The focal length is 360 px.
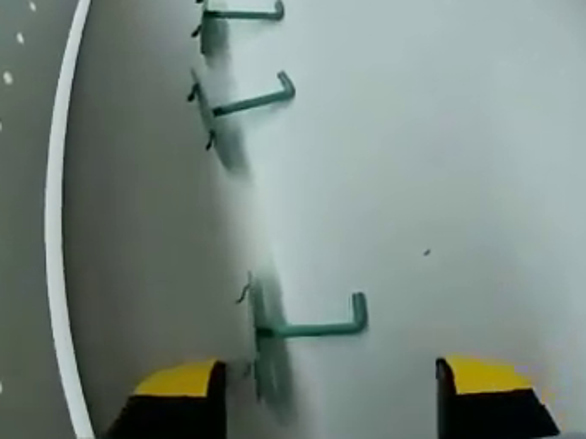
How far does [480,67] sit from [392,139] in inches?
2.57

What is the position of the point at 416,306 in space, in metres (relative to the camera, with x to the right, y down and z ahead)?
(0.045, 0.033, 0.127)

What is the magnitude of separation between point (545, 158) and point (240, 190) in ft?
0.453

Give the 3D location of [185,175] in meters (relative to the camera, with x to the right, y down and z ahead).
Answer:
(-0.046, -0.018, 0.149)

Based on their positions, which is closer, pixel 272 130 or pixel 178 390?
pixel 178 390

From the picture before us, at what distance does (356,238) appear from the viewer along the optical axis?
0.135 m

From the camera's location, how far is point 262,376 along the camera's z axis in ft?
0.414

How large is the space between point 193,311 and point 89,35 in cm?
18.2

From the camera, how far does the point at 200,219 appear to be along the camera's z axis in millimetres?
143

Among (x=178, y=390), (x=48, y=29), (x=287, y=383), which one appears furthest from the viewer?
(x=48, y=29)

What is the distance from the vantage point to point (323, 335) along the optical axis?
0.419ft

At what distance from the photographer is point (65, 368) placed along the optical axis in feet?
0.418

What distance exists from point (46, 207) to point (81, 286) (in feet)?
0.137

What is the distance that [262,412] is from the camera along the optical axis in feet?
0.402

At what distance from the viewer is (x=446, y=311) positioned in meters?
0.125

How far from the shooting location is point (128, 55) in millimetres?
171

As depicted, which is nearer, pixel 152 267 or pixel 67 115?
pixel 152 267
